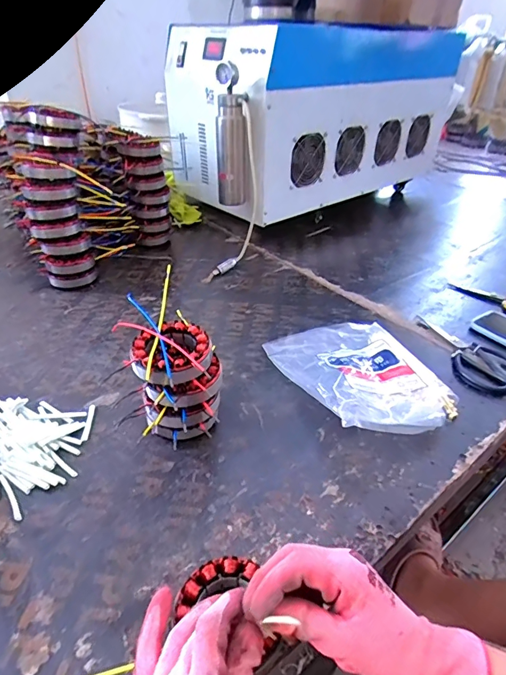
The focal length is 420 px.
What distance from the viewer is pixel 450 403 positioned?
0.557 metres

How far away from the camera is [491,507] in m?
1.065

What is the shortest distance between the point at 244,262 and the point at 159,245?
22.1cm

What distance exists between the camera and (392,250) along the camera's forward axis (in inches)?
40.04

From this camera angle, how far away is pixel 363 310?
2.493ft

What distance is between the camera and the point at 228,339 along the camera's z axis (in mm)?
689

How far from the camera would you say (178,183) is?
3.742ft

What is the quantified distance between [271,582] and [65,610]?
193mm

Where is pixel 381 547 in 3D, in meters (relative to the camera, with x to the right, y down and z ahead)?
(0.124, 0.203, 0.405)

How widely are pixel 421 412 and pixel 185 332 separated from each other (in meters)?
0.307

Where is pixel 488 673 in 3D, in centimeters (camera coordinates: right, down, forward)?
(15.1, 21.5, 27.0)

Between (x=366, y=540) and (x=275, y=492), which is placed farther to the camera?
(x=275, y=492)

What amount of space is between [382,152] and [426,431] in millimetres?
918

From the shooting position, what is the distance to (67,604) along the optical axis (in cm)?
35.7

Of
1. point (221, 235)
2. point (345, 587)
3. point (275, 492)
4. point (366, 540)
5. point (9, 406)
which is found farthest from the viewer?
point (221, 235)

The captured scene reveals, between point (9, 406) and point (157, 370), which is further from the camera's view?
point (9, 406)

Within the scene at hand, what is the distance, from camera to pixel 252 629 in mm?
295

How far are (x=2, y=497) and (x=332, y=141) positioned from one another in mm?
971

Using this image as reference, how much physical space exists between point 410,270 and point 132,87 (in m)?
1.278

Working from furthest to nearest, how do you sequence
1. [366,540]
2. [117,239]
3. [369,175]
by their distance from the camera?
[369,175] > [117,239] > [366,540]

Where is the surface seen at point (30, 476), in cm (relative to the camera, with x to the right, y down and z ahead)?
(-23.8, 14.9, 44.8)

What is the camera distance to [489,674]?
0.269 m

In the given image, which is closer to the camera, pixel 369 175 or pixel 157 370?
pixel 157 370
